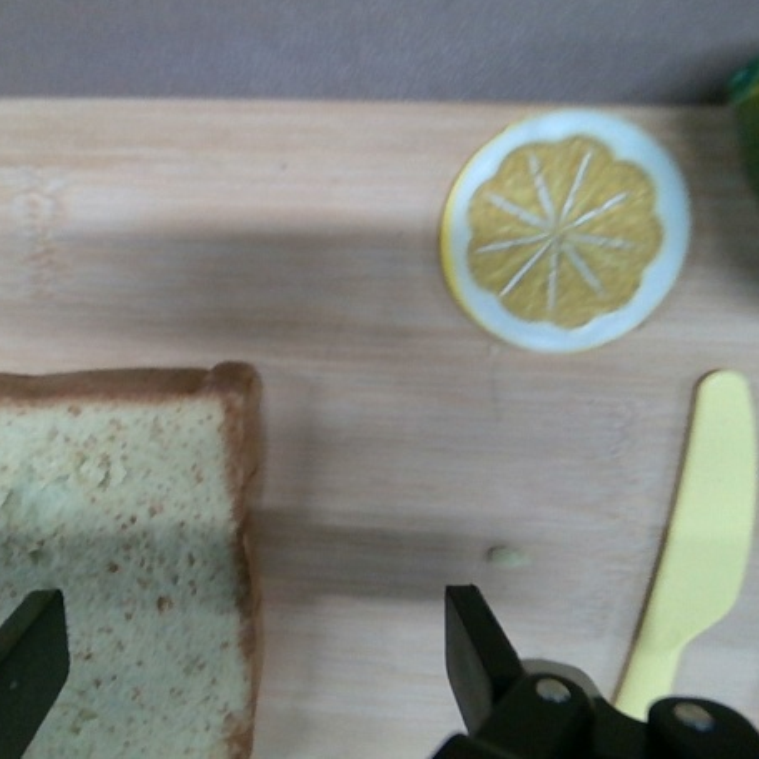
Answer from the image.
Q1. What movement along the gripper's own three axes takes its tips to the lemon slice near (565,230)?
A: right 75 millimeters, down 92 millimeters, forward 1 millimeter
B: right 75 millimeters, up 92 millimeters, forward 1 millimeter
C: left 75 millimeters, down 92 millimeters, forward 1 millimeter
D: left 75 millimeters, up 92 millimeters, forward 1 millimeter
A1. B: right 75 millimeters, up 92 millimeters, forward 1 millimeter

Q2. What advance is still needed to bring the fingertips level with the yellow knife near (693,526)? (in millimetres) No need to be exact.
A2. 10 millimeters

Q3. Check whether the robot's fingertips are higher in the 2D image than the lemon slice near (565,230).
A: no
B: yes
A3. A: no

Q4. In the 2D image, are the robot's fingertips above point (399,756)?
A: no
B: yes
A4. B: yes

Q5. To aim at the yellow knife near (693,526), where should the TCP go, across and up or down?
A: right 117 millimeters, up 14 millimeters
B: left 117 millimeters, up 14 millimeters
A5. A: right 117 millimeters, up 14 millimeters

